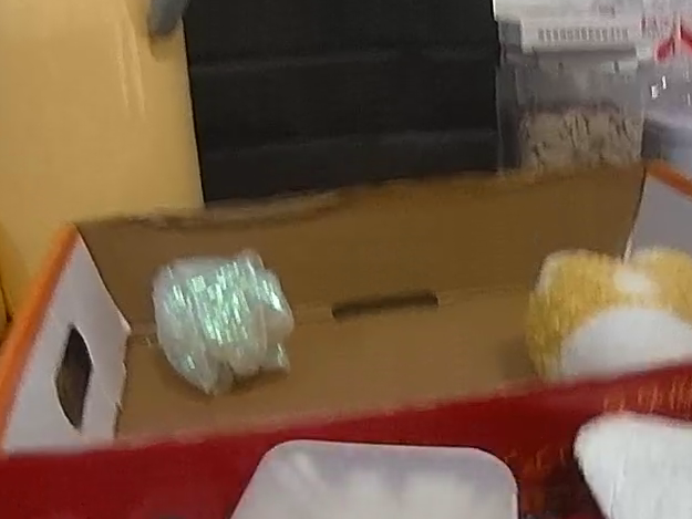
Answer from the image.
Input: Were the yellow-and-white plush toy swapped with the glittery wrapped ball, would the yellow-and-white plush toy move toward the right side of the frame?
Output: no
Input: Ignoring the half of the frame that the yellow-and-white plush toy is in, which half remains to look at, right or left?
Output: left
